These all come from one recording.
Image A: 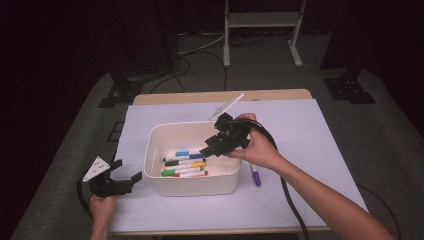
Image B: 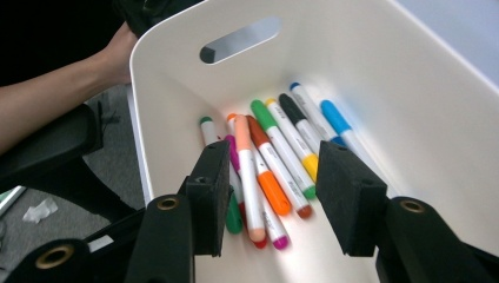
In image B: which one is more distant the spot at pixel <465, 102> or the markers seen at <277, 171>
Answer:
markers seen at <277, 171>
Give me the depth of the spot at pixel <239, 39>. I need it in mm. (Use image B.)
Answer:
394
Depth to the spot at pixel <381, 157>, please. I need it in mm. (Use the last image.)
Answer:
256
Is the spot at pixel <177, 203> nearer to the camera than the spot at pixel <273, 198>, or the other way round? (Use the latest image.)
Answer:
spot at pixel <177, 203>
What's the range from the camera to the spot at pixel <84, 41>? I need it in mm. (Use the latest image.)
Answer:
390
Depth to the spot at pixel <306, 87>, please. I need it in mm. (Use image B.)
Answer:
312
